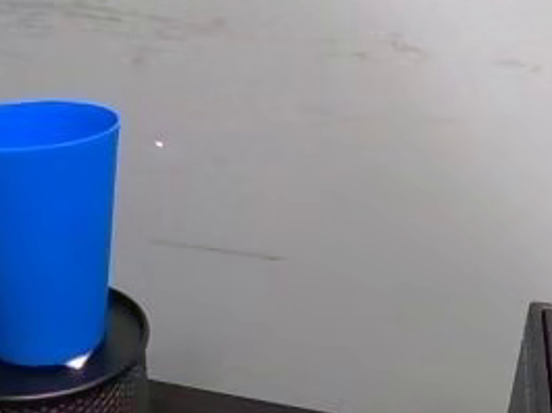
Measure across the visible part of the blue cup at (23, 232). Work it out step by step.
Actual size ≈ 9.5 cm
Endpoints: (23, 103), (23, 363)
Apparent size = 363 − 103 = 260 px
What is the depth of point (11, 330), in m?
0.281
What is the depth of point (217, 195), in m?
0.687
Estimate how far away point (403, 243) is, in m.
0.648
